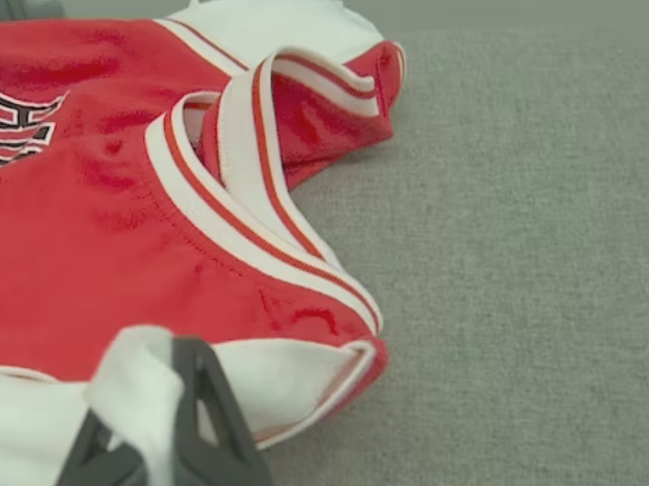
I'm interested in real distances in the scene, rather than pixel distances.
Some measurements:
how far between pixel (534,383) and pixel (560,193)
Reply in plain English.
Around 9.0 centimeters, point to point.
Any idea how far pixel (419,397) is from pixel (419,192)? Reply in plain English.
Roughly 9.5 centimeters.
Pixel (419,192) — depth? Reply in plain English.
It's roughly 29.8 centimeters from the lens.
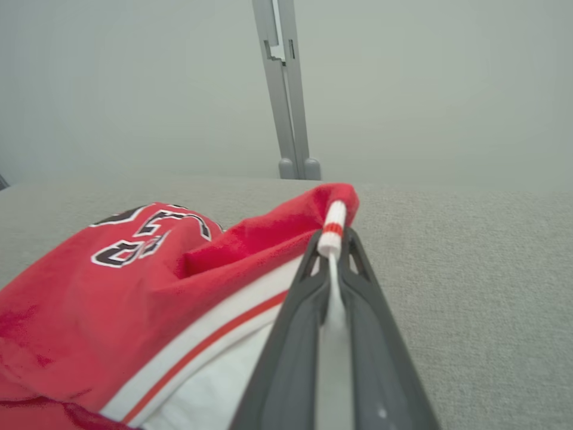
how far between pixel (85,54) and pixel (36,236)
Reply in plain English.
Around 55.0 centimeters, point to point.
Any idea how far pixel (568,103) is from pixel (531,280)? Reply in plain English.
Roughly 52.9 centimeters.
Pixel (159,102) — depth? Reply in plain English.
It's roughly 75.5 centimeters from the lens.
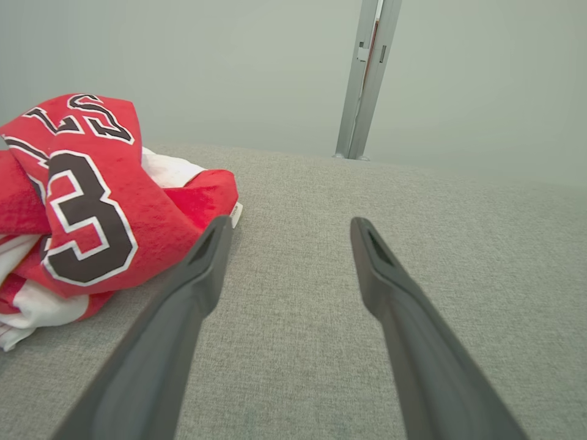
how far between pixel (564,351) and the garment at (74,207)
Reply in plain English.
Around 32.8 centimeters, point to point.
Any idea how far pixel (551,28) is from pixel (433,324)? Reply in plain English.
Roughly 86.6 centimeters.
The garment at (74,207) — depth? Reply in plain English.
It's roughly 15.1 centimeters from the lens.
